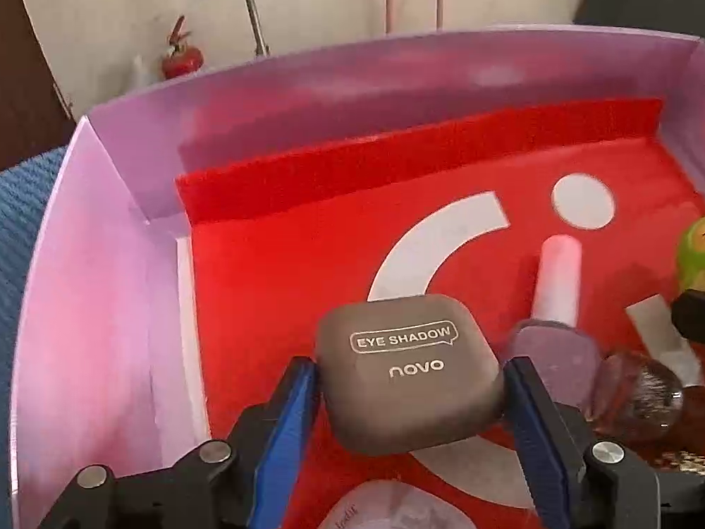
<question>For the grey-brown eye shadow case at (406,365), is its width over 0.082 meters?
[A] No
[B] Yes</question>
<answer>[A]</answer>
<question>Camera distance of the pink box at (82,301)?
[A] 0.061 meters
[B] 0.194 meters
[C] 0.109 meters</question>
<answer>[C]</answer>
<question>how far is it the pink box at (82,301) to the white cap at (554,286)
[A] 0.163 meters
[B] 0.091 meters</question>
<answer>[A]</answer>
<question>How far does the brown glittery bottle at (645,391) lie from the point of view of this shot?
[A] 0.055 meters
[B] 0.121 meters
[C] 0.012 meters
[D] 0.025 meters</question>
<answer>[B]</answer>
